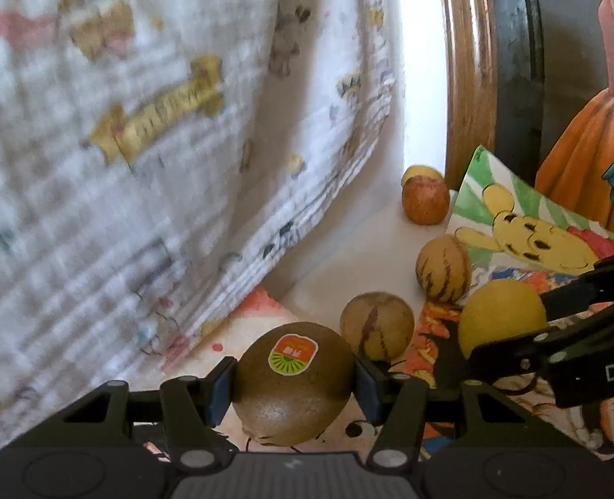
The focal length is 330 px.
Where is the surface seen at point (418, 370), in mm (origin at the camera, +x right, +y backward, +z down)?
(74, -196, 77)

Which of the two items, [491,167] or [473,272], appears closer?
[473,272]

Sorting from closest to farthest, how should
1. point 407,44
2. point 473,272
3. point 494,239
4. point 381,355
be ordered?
1. point 381,355
2. point 473,272
3. point 494,239
4. point 407,44

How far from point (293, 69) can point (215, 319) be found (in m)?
0.174

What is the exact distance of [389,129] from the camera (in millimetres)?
422

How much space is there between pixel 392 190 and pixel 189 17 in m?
0.380

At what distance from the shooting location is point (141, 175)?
0.379 ft

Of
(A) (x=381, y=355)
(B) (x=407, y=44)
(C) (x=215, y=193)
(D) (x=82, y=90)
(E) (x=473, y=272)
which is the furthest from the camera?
(B) (x=407, y=44)

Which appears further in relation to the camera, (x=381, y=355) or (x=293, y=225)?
(x=293, y=225)

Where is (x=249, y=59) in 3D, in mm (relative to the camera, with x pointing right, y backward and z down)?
(-28, -146, -98)

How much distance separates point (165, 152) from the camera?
0.401ft

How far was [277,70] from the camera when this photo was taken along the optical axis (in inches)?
7.55

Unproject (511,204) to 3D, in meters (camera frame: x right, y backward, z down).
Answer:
(0.296, -0.407, -0.072)

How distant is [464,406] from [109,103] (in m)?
0.151

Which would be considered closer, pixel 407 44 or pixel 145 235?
pixel 145 235

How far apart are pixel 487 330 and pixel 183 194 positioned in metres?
0.166

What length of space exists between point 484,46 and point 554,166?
33.7 centimetres

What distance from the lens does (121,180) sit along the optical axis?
0.109m

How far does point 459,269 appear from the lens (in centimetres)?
24.0

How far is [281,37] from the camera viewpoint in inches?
7.45

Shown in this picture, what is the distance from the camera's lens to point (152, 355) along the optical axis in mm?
145

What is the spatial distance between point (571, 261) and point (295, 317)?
35.1cm

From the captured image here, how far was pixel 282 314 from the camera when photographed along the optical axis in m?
0.239
